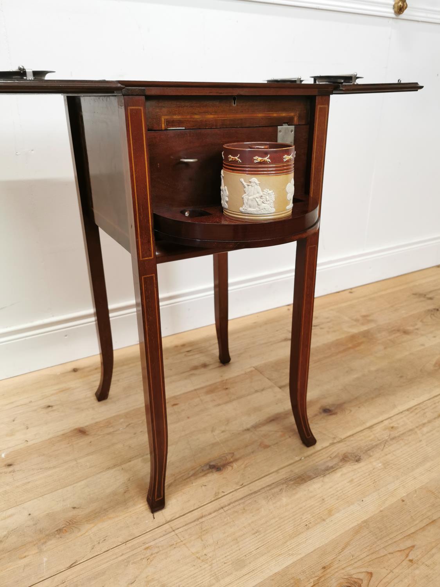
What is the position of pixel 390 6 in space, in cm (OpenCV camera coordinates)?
(70, -118, 190)

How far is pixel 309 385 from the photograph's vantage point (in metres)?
1.54

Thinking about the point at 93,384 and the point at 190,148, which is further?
the point at 93,384

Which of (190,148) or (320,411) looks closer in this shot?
(190,148)

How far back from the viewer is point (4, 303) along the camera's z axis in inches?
59.6

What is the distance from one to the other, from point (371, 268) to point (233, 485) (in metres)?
1.55

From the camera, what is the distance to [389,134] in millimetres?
2139

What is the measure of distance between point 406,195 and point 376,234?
256 millimetres

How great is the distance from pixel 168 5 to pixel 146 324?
1.11 m

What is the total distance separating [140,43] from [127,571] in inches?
57.0

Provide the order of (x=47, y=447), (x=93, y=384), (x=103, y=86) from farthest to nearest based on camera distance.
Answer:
(x=93, y=384), (x=47, y=447), (x=103, y=86)

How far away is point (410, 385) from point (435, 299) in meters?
0.80

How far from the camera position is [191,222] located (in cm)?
83

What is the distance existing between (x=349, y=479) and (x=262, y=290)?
100 centimetres

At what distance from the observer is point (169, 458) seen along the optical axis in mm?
1228

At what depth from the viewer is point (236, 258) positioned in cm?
189

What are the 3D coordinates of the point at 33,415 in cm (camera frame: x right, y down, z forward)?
(-57, 37, 140)

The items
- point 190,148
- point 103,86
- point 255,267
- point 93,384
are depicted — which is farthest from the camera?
point 255,267

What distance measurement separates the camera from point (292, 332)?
1.17 m

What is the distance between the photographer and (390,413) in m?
1.39

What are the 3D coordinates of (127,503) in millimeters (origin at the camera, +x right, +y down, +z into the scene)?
(-219, 497, 1089)

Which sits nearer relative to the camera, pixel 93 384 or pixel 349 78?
pixel 349 78

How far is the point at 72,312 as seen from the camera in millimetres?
1634
